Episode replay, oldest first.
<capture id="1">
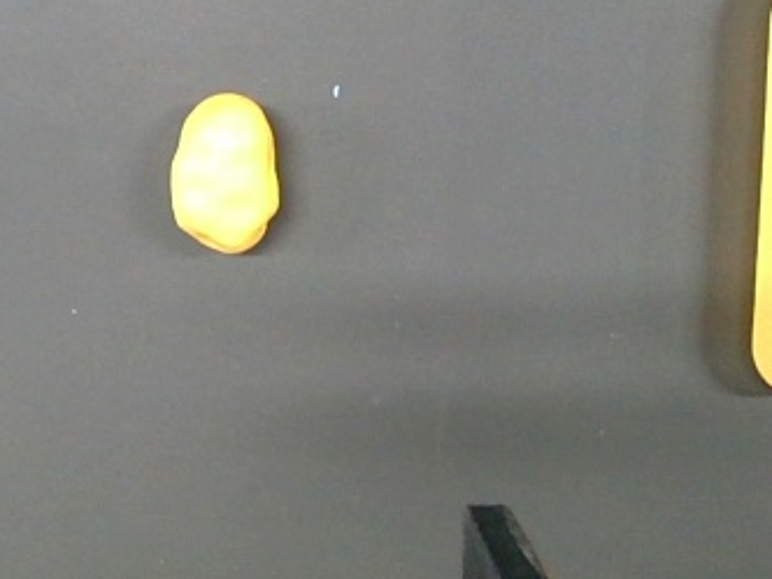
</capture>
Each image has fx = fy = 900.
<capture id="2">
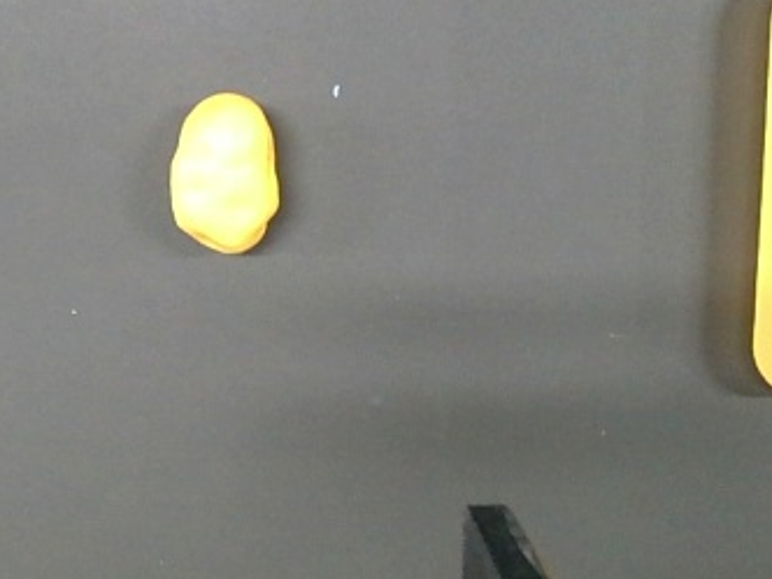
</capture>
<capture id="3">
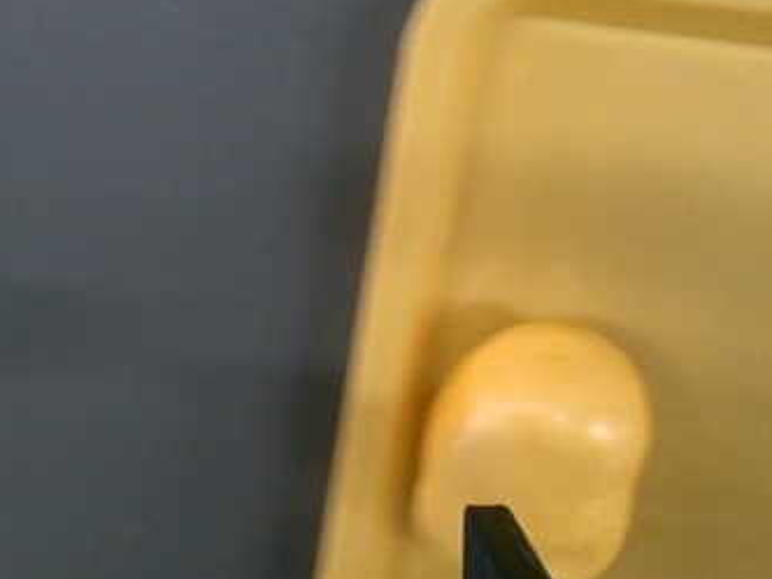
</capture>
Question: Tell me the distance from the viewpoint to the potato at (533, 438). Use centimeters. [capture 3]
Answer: roughly 25.7 cm

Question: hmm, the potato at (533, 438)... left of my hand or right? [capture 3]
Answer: right

